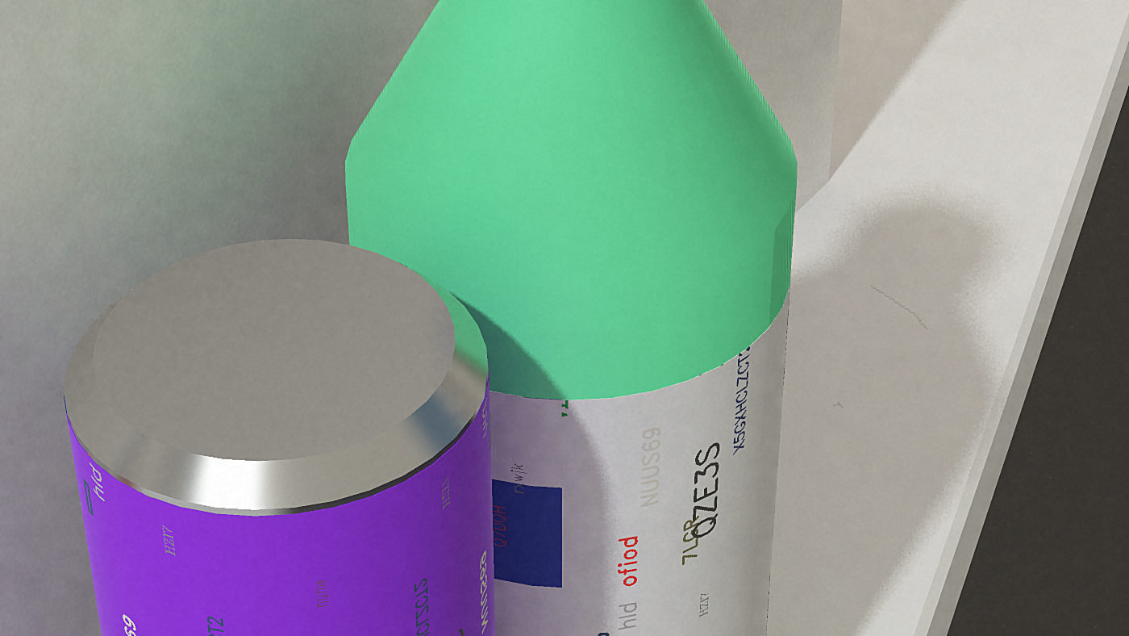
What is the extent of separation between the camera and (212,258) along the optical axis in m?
0.320

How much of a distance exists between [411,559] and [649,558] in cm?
6.9

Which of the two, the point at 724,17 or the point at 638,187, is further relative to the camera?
the point at 724,17

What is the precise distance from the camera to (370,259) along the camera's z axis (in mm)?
320

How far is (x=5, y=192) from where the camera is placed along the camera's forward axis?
330 mm

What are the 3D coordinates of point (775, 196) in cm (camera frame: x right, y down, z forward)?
(3.0, -1.7, 34.5)

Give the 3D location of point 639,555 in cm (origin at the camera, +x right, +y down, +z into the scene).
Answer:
(1.1, 3.5, 36.1)

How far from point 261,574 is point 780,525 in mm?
201

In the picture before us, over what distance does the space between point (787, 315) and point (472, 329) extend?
6.9 cm

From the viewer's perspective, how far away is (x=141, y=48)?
0.344 metres

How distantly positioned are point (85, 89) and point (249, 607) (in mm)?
82

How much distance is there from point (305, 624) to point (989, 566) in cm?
132.8

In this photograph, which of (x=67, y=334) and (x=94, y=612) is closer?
(x=67, y=334)

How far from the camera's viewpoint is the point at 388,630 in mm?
305

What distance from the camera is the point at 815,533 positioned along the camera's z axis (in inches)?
18.77

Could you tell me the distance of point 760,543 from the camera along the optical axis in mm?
383

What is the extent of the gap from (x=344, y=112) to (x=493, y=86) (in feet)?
0.223

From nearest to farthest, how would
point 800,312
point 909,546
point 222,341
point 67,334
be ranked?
point 222,341
point 67,334
point 909,546
point 800,312

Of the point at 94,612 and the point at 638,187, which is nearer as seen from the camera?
the point at 638,187

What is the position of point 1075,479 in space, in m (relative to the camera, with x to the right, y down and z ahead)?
(0.344, 0.108, 1.654)

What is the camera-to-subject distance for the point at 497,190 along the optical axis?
330 millimetres

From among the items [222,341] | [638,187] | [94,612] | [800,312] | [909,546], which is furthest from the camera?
[800,312]

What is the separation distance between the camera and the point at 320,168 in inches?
15.43
